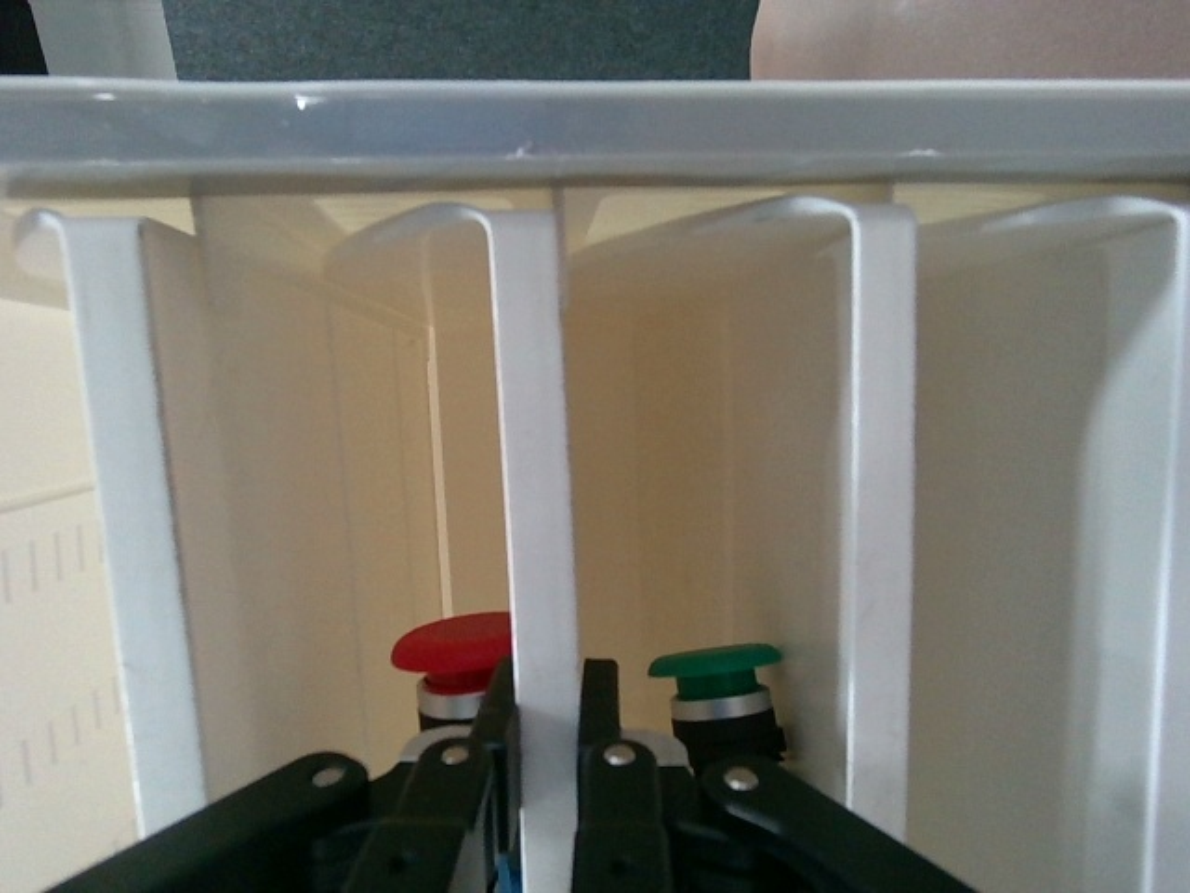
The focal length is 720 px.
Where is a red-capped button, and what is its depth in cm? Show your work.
Position in the image: (460, 650)
Edges: (450, 618), (450, 693)
Apparent span = 693 - 618 = 75 px
True span ≈ 1.9 cm
Distance = focal length · true span / apparent span = 720 · 1.9 / 75 = 18.2 cm
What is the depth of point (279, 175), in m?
0.12
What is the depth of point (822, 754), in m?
0.16
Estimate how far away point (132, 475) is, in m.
0.12
